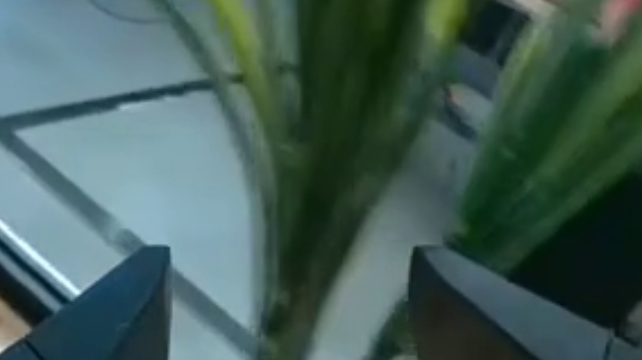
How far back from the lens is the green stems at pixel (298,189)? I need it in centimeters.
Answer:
approximately 13.6 cm
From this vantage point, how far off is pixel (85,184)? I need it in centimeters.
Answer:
approximately 196.6 cm
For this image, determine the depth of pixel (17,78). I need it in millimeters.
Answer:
approximately 2249 mm
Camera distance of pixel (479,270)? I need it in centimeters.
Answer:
approximately 10.1 cm
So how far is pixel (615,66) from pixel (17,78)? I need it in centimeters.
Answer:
approximately 235.8 cm
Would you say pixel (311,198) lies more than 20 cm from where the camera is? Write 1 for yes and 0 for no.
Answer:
0
